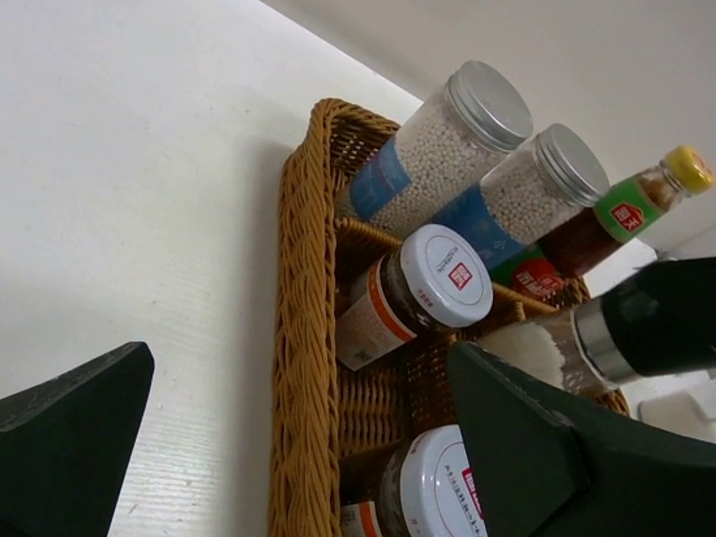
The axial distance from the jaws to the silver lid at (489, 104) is 0.179 metres.
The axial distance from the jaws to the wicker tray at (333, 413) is 0.032 metres.
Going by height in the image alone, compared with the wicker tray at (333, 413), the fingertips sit higher.
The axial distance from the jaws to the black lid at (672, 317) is 0.058 metres.
